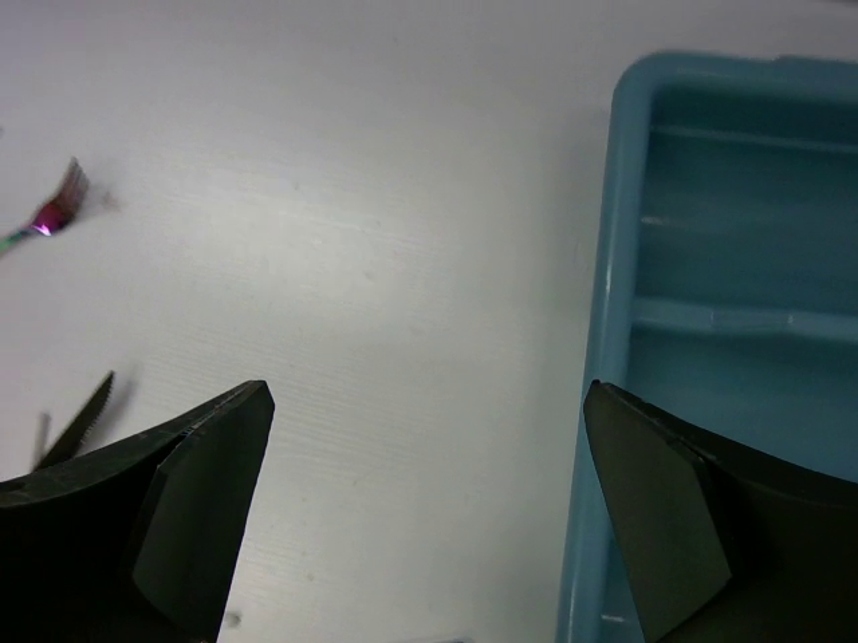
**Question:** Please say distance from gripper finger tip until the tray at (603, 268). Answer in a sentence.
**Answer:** Right now, the tray at (603, 268) is 15.8 centimetres from the gripper tips.

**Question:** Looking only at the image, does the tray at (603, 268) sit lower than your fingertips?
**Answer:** No.

